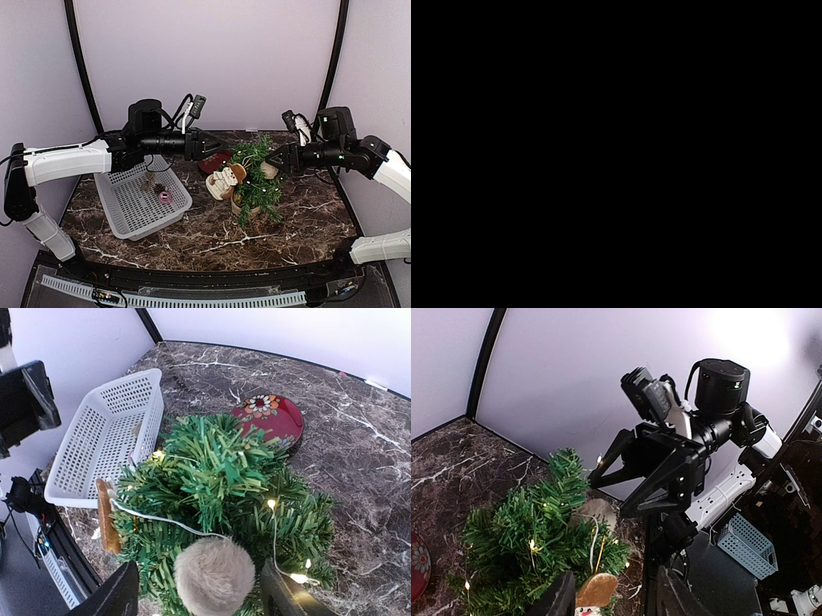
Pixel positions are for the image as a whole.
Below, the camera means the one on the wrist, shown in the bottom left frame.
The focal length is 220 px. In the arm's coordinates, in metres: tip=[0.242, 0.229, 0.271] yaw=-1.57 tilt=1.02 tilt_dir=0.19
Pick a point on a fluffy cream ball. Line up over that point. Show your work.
Fluffy cream ball: at (214, 575)
Where the gripper would land: (207, 575)
Offset right in the image ≈ 0.003 m
Offset up in the image ≈ -0.001 m
Image right, in the arm's axes = (cos(yaw), sin(yaw)) = (cos(-1.57), sin(-1.57)) = (0.001, -1.000)
Image up, in the arm's axes = (-sin(yaw), cos(yaw)) = (1.000, 0.001)
Move = offset right × image right + offset up × image up = 0.003 × (0.001, -1.000) + (-0.001) × (1.000, 0.001) = (-0.001, -0.003) m
Goal = tip + move = (0.242, 0.229) + (-0.001, -0.003) = (0.241, 0.226) m
Length of the move = √((-0.001)² + (-0.003)²) = 0.003 m
Lined up already (within 0.02 m)? 0.003 < 0.02, so yes
